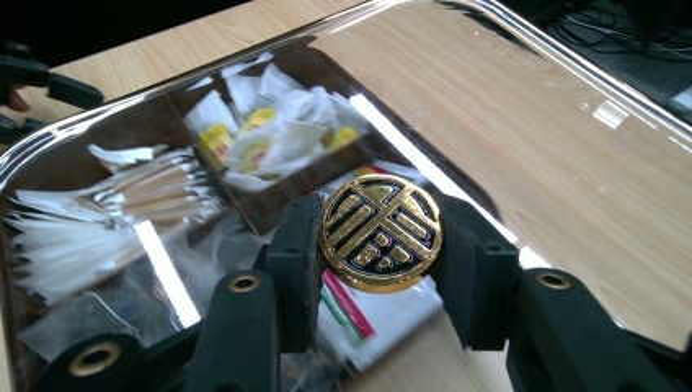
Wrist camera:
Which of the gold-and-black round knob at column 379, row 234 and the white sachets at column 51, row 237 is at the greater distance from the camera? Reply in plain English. It would be the white sachets.
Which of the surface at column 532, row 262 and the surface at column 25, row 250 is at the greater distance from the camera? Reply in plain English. It would be the surface at column 532, row 262.
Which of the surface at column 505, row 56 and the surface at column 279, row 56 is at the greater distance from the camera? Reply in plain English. It would be the surface at column 505, row 56.
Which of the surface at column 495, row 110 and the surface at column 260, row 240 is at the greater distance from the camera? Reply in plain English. It would be the surface at column 495, row 110.
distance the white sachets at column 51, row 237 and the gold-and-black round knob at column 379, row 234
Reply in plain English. Around 223 mm.
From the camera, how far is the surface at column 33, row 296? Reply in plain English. 192 mm.
